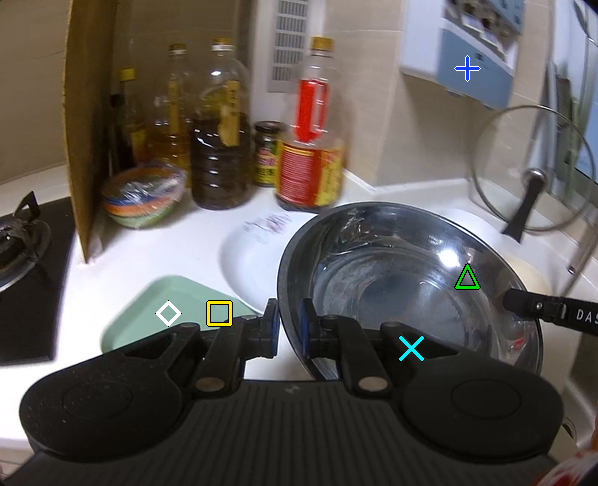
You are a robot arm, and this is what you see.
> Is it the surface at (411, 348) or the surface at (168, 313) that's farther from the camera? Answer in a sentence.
That's the surface at (168, 313).
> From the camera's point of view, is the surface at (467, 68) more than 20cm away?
Yes
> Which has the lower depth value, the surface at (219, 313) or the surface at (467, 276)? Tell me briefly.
Closer: the surface at (467, 276)
